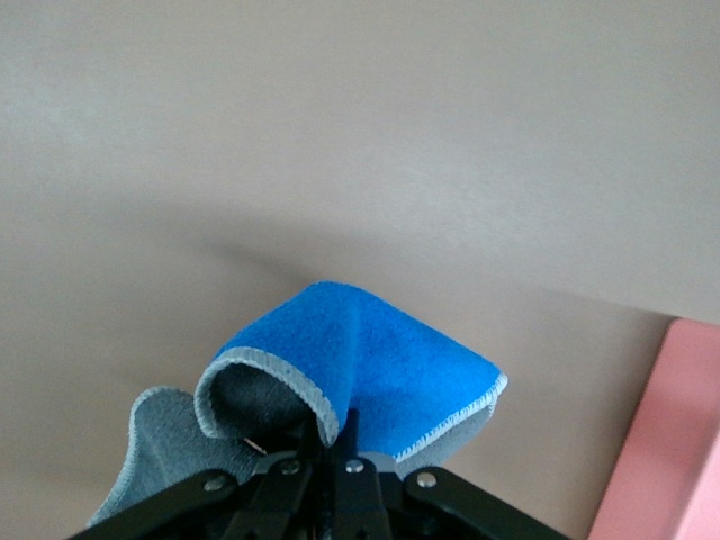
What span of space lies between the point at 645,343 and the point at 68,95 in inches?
23.08

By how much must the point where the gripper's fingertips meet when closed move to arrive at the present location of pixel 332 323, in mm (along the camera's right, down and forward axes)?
(-1, -40, 6)

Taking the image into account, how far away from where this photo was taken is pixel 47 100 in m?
0.40

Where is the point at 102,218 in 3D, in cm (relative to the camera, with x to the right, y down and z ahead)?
(-24.7, -5.0, 41.1)

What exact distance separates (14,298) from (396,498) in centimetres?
47.3

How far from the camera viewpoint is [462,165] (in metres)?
0.39

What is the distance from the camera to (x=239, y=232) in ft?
1.34

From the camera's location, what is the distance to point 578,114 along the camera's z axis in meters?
0.38

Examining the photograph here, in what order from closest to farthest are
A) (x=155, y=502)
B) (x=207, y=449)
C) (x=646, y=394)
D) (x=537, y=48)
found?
1. (x=155, y=502)
2. (x=207, y=449)
3. (x=537, y=48)
4. (x=646, y=394)

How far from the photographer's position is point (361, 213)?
40.1 centimetres

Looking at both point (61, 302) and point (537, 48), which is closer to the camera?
point (537, 48)

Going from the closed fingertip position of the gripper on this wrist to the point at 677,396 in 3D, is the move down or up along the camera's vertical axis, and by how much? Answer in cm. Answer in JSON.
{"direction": "down", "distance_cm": 4.7}

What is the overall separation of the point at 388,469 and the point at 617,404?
0.38 meters

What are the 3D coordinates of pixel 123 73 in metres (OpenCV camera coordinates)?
(-0.218, -0.181, 0.393)

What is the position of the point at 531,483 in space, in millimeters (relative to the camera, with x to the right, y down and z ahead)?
(168, 211, 430)

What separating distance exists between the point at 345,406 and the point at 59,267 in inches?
15.82

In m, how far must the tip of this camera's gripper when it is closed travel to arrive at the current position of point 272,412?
0.03

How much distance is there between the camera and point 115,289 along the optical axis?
0.42 metres

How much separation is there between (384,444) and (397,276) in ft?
0.84

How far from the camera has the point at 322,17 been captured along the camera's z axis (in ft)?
1.25

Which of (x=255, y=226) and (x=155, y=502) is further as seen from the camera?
(x=255, y=226)

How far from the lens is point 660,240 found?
0.40 metres

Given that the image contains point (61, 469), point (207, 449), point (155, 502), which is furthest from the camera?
point (61, 469)

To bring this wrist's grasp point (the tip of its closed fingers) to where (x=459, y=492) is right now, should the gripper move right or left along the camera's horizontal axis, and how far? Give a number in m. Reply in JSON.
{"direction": "right", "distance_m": 0.034}

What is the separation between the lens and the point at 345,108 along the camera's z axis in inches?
15.33

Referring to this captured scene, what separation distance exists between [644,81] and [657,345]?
0.791 feet

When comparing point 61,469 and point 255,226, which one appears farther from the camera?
point 61,469
